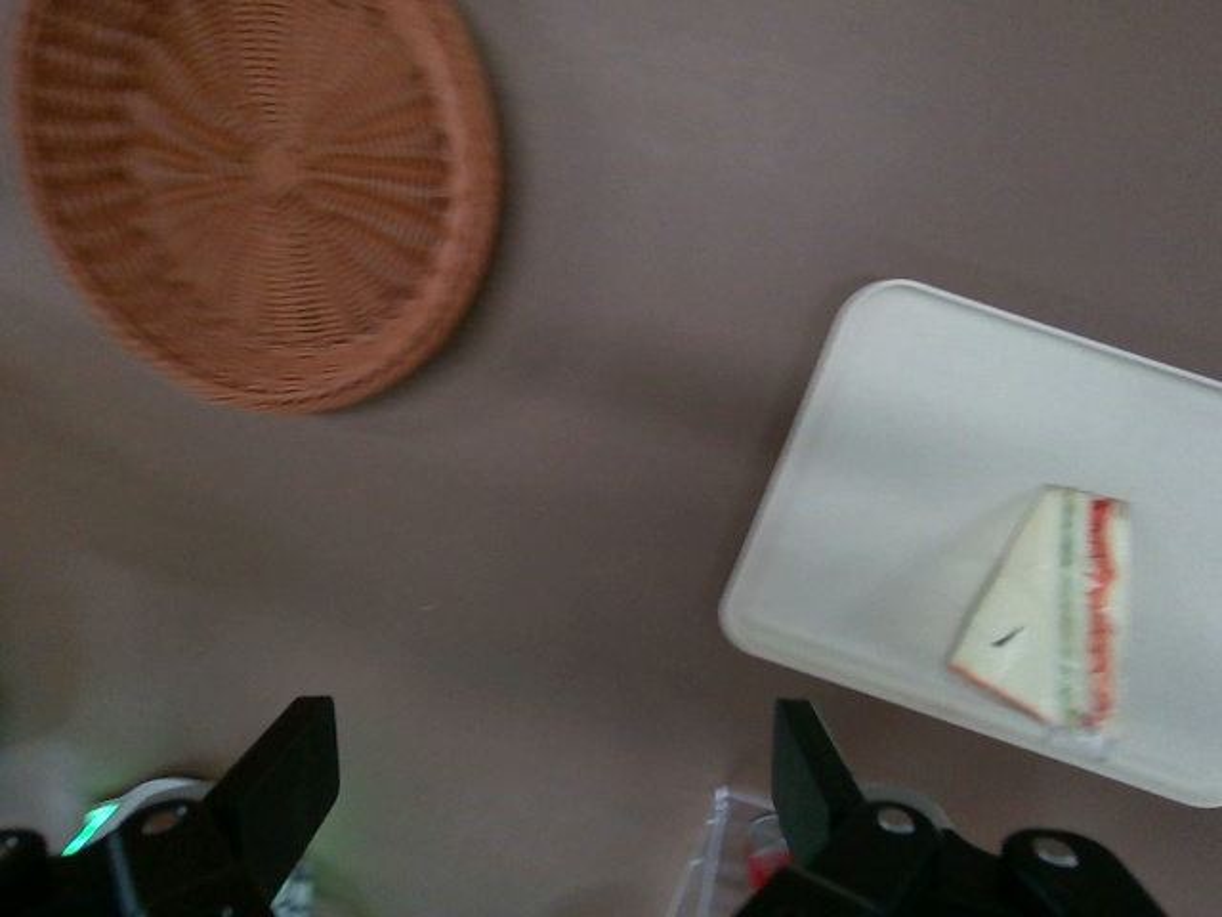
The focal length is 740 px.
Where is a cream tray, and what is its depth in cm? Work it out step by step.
Position in the image: (898, 478)
Edge pixels: (963, 726), (1095, 343)
Span in pixels = √((1095 - 963)² + (726 - 343)²) = 405 px
Real span ≈ 27.0 cm
Depth = focal length · real span / span in pixels = 740 · 27.0 / 405 = 49.3 cm
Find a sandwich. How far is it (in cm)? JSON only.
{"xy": [1054, 608], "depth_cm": 48.0}
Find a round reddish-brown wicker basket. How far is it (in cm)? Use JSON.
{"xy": [258, 193], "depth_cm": 46.4}
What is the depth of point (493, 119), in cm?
43.7
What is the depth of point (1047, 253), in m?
0.41
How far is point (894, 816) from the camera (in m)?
0.10
